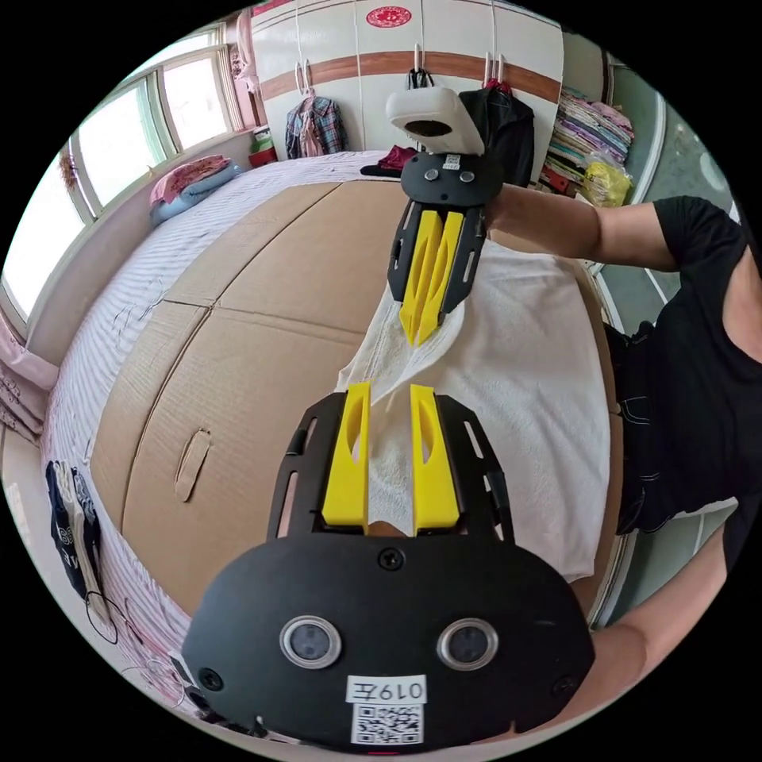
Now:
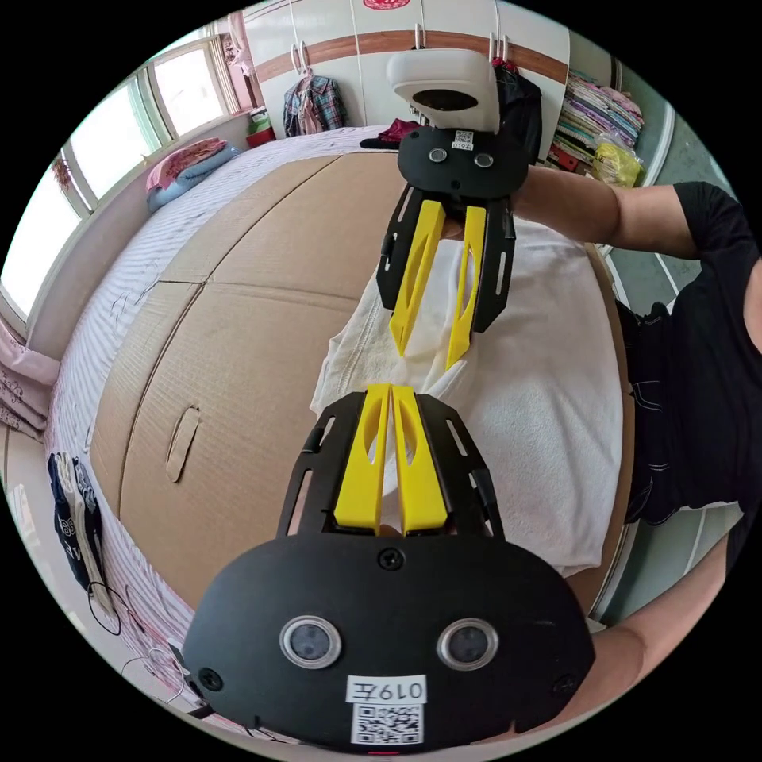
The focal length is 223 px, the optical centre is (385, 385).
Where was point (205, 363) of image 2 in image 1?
[216, 388]
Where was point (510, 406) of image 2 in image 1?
[503, 432]
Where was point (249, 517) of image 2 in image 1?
[262, 537]
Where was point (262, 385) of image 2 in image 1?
[274, 413]
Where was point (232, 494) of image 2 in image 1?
[245, 515]
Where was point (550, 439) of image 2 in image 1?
[539, 459]
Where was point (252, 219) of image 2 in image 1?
[257, 245]
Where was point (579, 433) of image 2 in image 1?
[566, 453]
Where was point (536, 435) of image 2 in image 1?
[527, 456]
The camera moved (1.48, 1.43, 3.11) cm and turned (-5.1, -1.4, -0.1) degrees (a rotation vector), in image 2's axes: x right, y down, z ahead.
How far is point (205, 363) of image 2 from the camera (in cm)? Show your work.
Match in image 1: (216, 388)
Lens distortion: too large to triangulate
Estimated depth ≈ 33.2 cm
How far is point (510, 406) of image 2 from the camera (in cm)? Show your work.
Match in image 1: (503, 432)
Lens distortion: too large to triangulate
Estimated depth ≈ 26.3 cm
